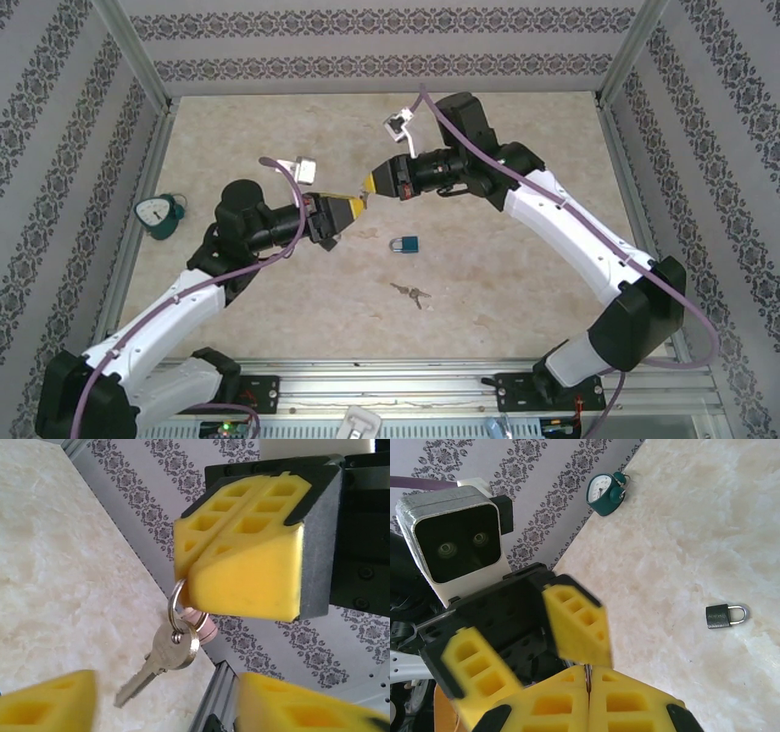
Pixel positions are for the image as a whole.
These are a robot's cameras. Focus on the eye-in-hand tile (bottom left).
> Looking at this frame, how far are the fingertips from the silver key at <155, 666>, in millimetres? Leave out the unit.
10
